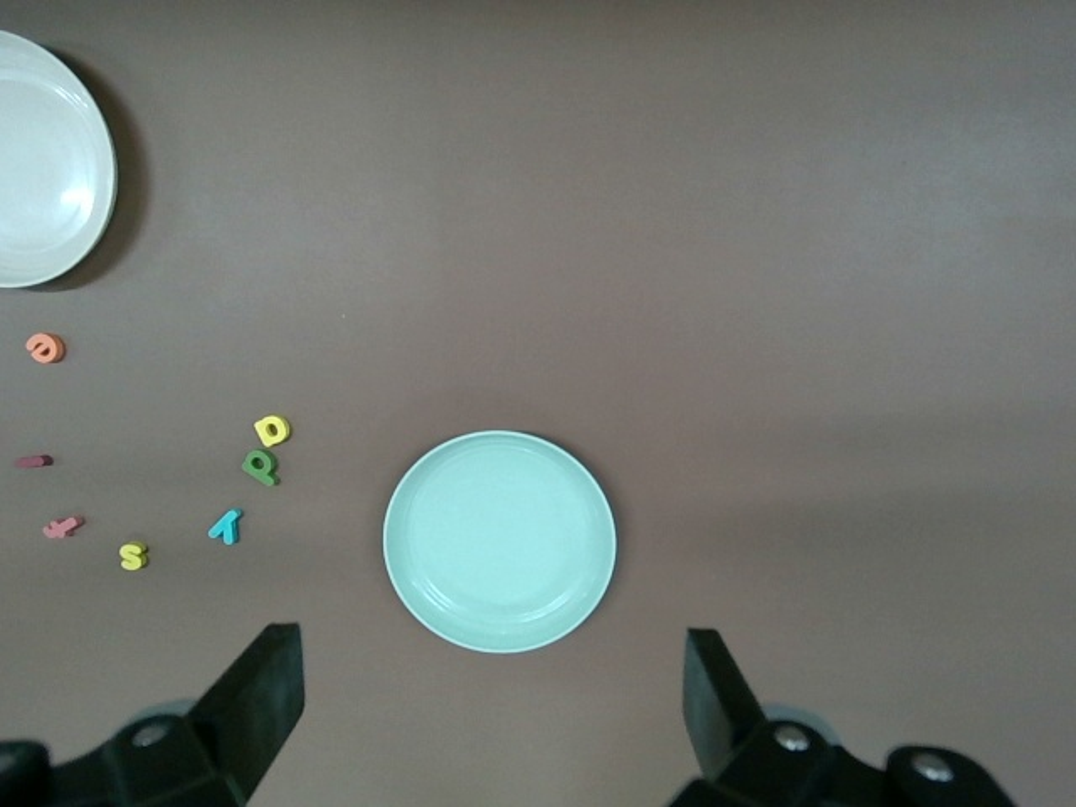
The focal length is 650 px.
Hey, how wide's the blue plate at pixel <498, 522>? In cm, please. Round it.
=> 20cm, roughly.
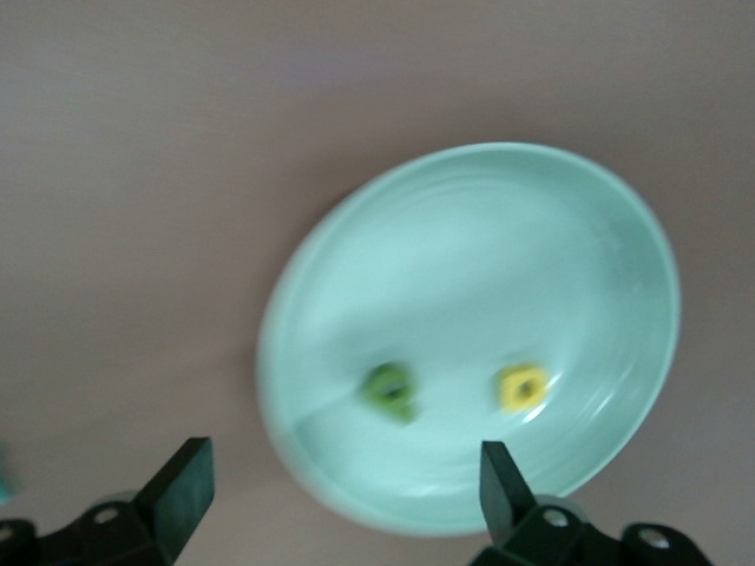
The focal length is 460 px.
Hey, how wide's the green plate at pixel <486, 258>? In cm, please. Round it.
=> 21cm, roughly.
